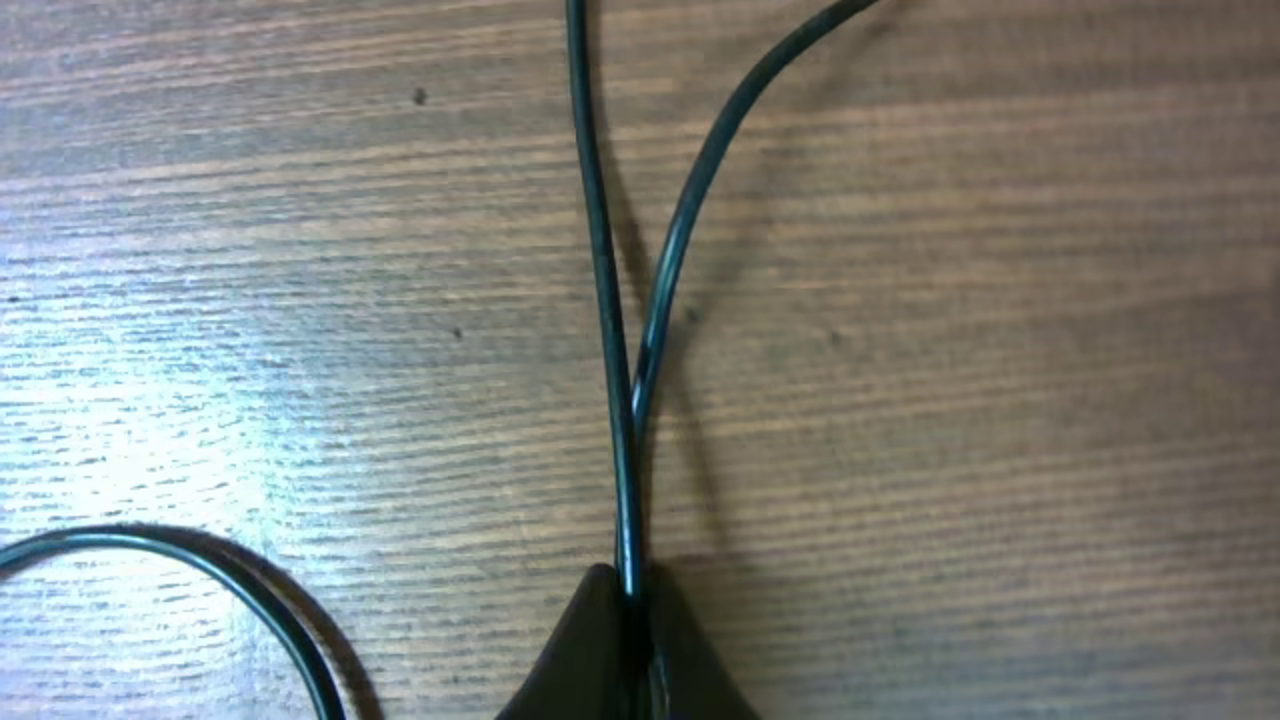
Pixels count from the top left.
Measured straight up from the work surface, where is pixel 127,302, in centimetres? 0.0
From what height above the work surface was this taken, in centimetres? 10.4
